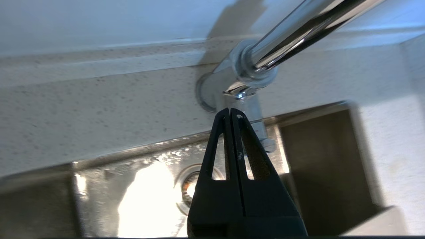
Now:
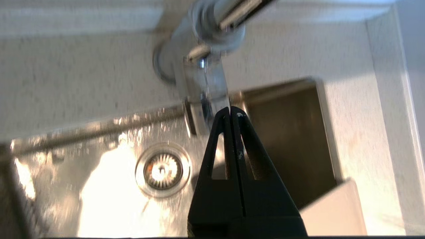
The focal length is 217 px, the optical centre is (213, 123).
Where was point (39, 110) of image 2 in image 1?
[106, 135]
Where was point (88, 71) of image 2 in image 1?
[144, 102]
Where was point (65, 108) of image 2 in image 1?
[126, 132]
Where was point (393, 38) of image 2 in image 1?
out of view
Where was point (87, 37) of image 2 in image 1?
[144, 74]
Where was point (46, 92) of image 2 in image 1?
[113, 119]
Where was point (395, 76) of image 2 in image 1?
out of view
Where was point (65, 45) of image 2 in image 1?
[128, 82]
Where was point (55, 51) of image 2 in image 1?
[120, 87]
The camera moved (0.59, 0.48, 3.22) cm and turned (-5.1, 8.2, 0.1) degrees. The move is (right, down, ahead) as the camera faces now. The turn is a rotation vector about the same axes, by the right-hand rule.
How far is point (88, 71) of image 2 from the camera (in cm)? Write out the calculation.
In image 1: (144, 102)
Lens distortion: small
Without the rotation = (144, 102) rotated by (5.1, -8.2, -0.1) degrees = (107, 81)
Shift in x = 107 − 88 = 19 px
Pixels from centre = 107 − 213 = -106 px
Depth = (focal length × move right − pixels from centre × move ahead) / shift = (217 × 0.59 − (-106) × 3.22) / 19 = (128.03 − (-341.32)) / 19 = 469.35 / 19 = 24.7 cm
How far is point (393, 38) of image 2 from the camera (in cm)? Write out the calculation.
In image 1: out of view, so can't triangulate
Depth by eye ≈ 38.1 cm
